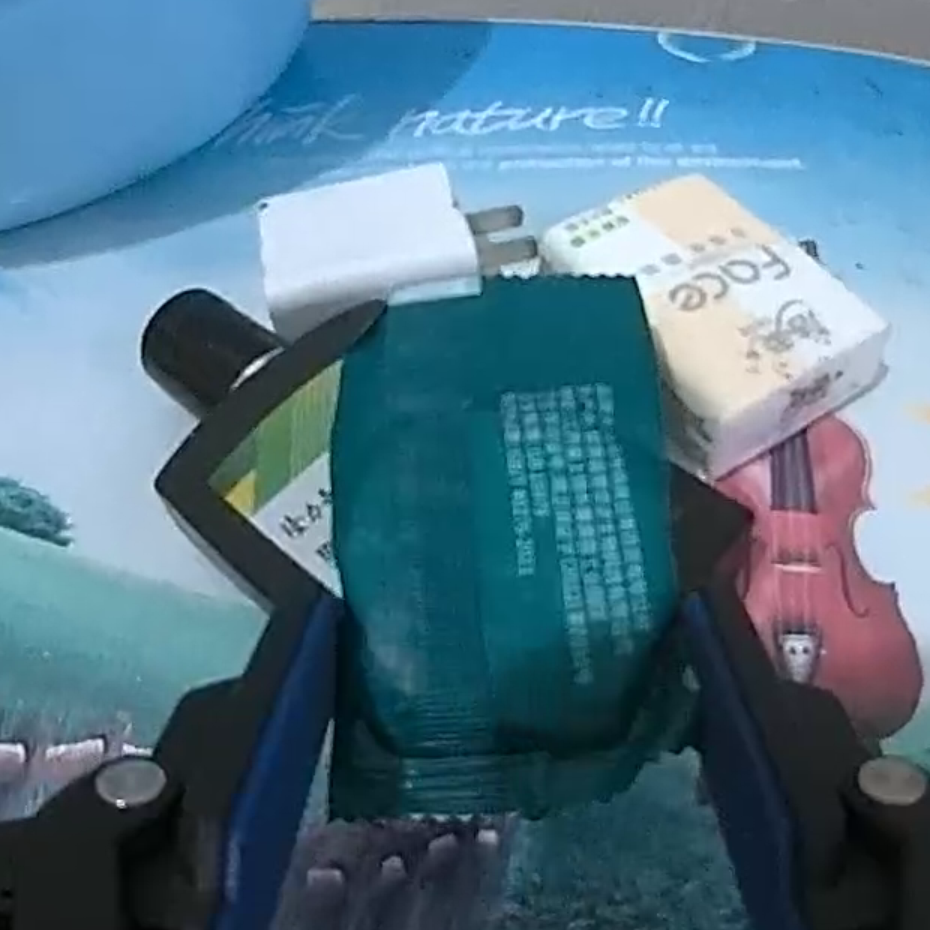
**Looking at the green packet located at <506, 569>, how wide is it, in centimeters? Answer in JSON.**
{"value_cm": 4.4}

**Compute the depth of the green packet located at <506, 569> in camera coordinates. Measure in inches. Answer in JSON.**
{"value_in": 4.5}

